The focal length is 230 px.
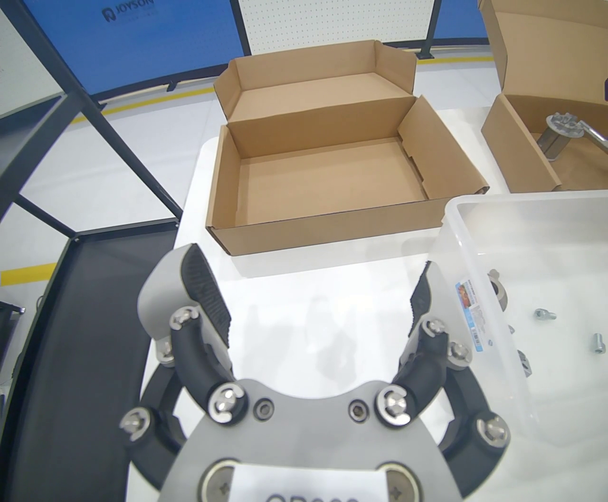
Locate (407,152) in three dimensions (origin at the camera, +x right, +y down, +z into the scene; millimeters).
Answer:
(180, -165, 367)

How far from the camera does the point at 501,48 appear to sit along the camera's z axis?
0.315m

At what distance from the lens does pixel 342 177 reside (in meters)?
0.363

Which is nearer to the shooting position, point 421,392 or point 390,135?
point 421,392

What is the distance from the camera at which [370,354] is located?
0.784 ft

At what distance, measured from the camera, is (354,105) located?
35.1cm

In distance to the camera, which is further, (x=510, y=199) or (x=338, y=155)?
(x=338, y=155)

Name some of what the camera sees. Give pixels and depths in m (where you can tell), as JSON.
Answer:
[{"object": "white table", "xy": [305, 327], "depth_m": 0.260}, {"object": "clear tray", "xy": [480, 247]}]

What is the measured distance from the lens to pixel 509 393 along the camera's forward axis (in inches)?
5.44

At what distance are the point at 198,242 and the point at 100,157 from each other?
1639 millimetres

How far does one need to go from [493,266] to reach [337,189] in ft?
0.742

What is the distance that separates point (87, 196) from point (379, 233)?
1.601 metres

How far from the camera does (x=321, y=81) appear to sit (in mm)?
473

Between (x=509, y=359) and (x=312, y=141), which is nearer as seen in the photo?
(x=509, y=359)

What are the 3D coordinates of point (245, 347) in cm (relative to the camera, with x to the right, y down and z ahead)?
(-5.9, 10.7, 25.6)

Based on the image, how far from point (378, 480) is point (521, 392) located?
0.480ft

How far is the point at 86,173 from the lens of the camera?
1.312 metres

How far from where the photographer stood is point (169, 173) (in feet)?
3.984
